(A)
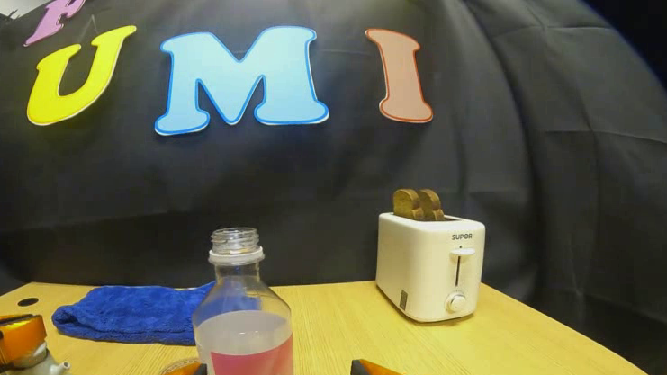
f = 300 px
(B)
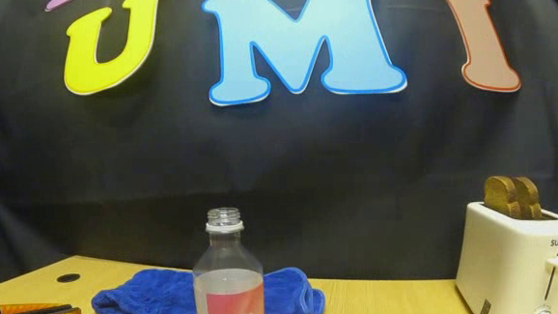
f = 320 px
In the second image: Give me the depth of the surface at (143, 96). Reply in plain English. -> The camera is separated from the surface at (143, 96) by 65.7 cm.
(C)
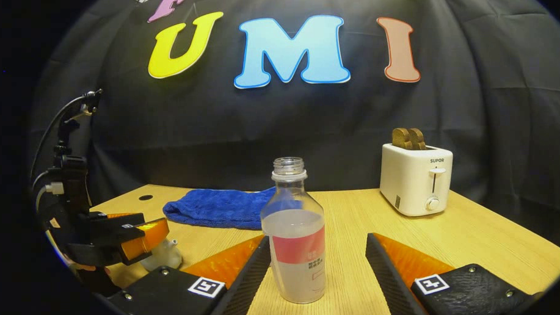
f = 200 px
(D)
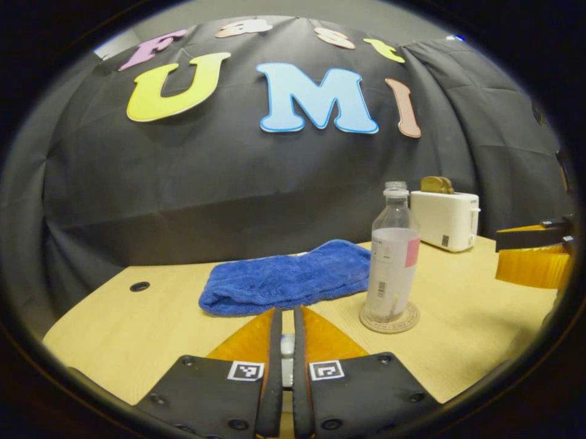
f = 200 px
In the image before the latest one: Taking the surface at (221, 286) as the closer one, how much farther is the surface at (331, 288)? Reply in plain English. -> Seen from the camera, the surface at (331, 288) lies further off than the surface at (221, 286) by about 12.8 cm.
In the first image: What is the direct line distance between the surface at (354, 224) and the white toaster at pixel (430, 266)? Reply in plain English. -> The real-world distance between the surface at (354, 224) and the white toaster at pixel (430, 266) is approximately 26.9 cm.
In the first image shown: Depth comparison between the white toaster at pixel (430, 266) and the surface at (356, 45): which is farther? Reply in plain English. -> Between the white toaster at pixel (430, 266) and the surface at (356, 45), the object deeper in the scene is the surface at (356, 45).
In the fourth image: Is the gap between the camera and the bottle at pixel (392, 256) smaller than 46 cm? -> Yes.
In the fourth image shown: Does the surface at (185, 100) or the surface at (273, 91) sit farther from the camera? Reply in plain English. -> For the surface at (185, 100) versus the surface at (273, 91), the deeper object is the surface at (273, 91).
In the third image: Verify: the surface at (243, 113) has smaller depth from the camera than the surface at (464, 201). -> No.
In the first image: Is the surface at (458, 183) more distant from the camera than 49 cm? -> Yes.
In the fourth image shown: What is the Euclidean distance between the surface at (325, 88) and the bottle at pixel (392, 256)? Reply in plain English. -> distance from the surface at (325, 88) to the bottle at pixel (392, 256) is roughly 62.8 cm
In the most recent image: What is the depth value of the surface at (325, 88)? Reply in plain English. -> Seen from the camera, the surface at (325, 88) lies at a depth of 50.9 cm.
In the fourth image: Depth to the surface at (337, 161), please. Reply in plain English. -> Looking through the camera, the surface at (337, 161) is about 55.6 cm away.
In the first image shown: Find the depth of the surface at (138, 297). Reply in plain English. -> The surface at (138, 297) sits 36.8 cm from the camera.
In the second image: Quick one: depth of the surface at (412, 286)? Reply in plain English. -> The surface at (412, 286) lies at roughly 48.8 cm from the camera.
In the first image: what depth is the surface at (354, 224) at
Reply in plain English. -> Along the camera's viewing axis, the surface at (354, 224) is 62.7 cm out.
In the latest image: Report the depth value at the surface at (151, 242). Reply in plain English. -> The camera sees the surface at (151, 242) at a depth of 47.4 cm.
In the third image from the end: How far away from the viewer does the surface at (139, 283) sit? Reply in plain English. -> The camera's distance to the surface at (139, 283) comes out to 45.3 cm.
